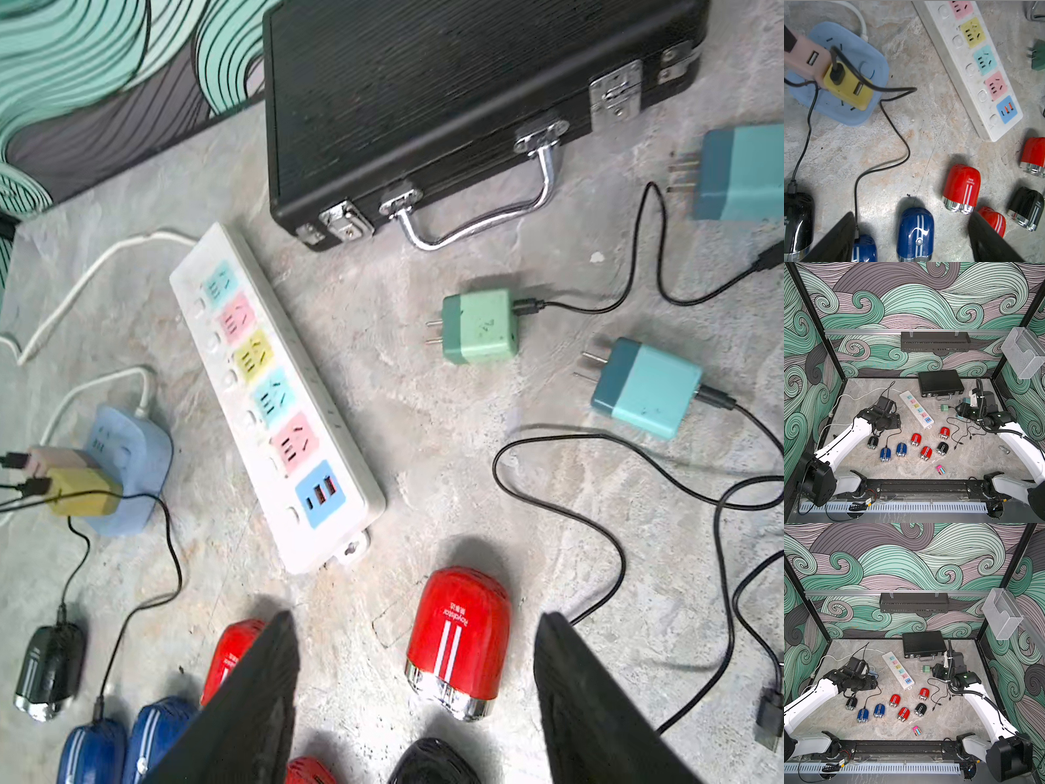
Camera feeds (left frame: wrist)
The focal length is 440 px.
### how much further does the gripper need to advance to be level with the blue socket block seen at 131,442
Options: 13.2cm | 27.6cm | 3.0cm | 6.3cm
27.6cm

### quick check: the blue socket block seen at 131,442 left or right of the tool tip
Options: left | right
left

